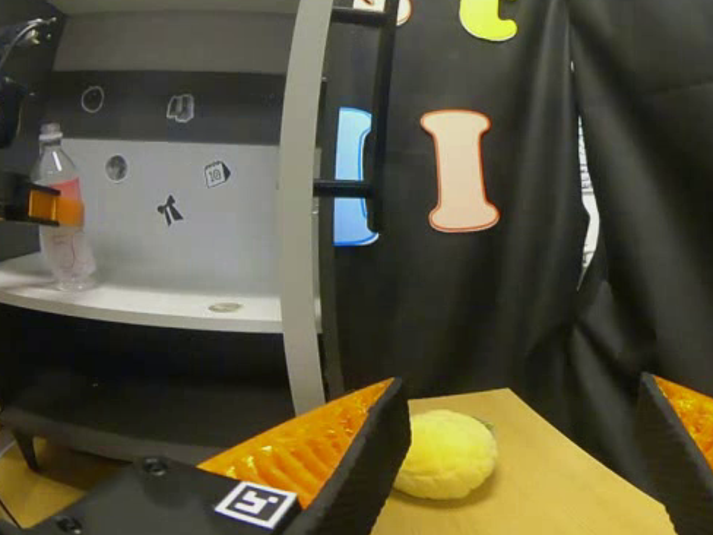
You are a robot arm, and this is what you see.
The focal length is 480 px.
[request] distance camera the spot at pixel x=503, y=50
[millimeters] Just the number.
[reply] 983
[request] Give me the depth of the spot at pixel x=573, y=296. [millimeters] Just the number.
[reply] 1029
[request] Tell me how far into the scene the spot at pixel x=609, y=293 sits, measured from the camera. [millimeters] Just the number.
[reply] 947
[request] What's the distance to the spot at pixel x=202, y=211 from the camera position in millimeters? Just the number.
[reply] 750
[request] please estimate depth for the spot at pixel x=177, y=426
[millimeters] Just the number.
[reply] 561
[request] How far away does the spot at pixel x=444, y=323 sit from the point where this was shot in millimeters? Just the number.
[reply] 1010
